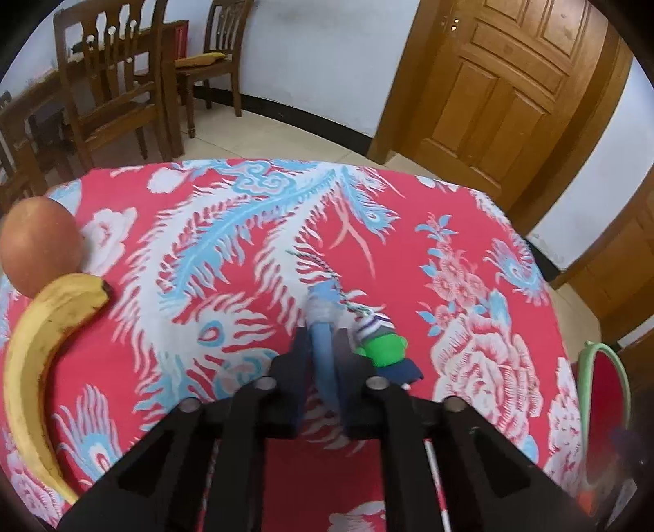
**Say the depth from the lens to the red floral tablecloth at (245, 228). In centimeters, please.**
16.2 cm

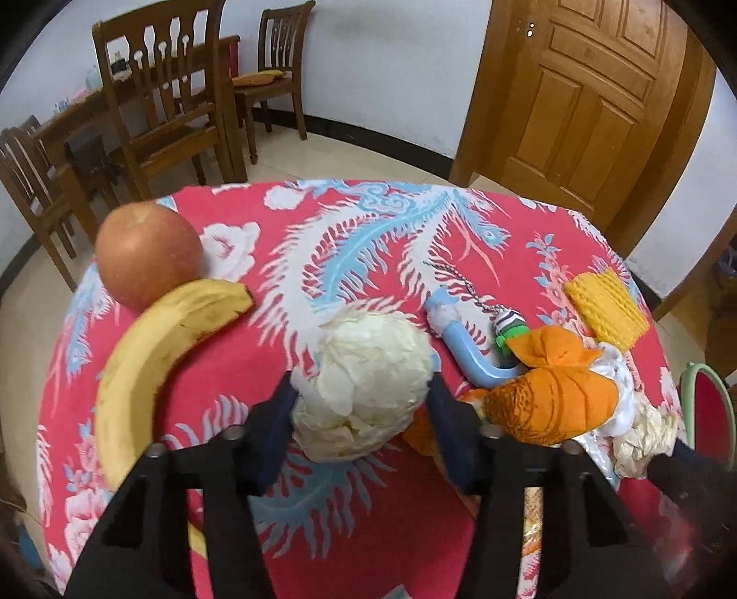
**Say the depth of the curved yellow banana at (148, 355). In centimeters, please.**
10.6 cm

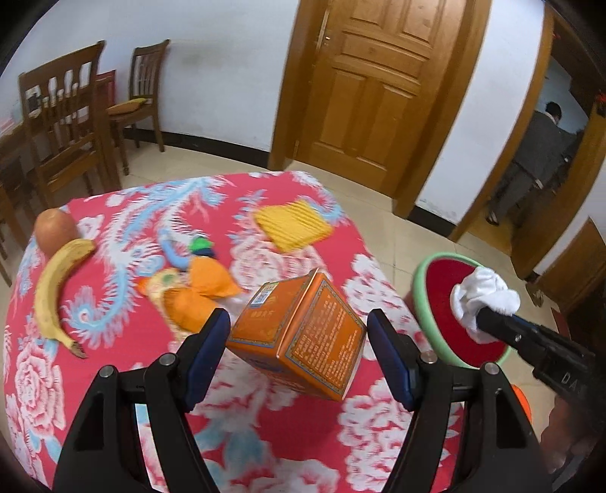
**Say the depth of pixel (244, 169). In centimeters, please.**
145.0 cm

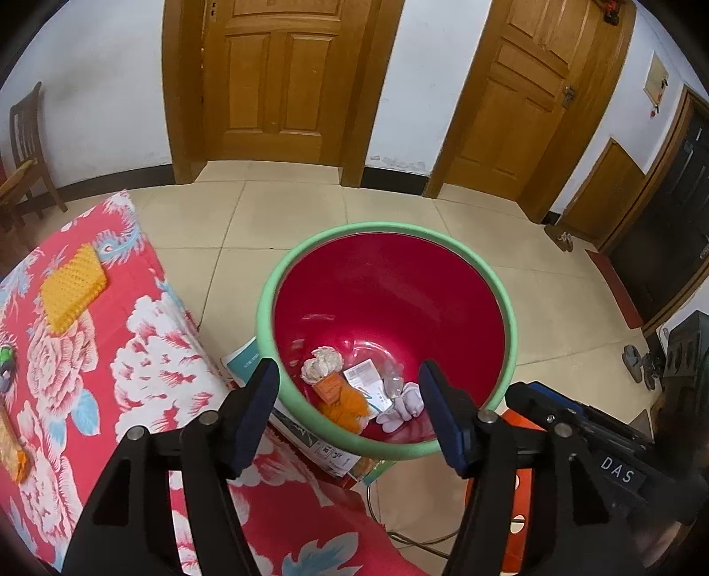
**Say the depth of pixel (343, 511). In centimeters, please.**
13.5 cm

